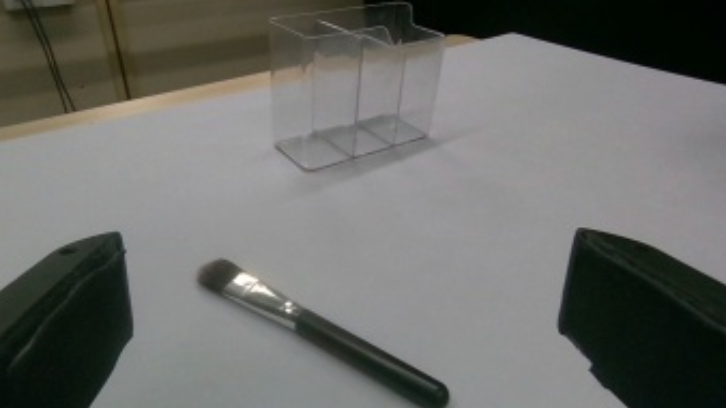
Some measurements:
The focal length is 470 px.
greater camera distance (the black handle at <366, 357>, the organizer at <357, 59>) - The organizer
